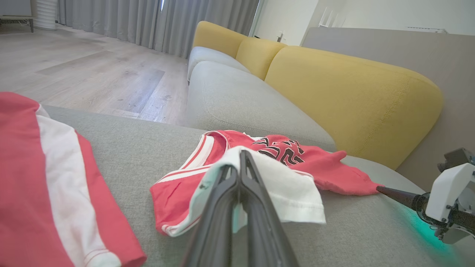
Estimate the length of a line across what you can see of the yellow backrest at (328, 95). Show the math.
Actual size: about 111.2 cm
Opposite edges: (266, 75), (430, 128)
Size in pixels = sqrt((430 - 266)^2 + (128 - 75)^2) = 172 px
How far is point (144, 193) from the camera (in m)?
0.187
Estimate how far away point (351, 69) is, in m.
0.800
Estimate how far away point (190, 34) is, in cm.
307.2
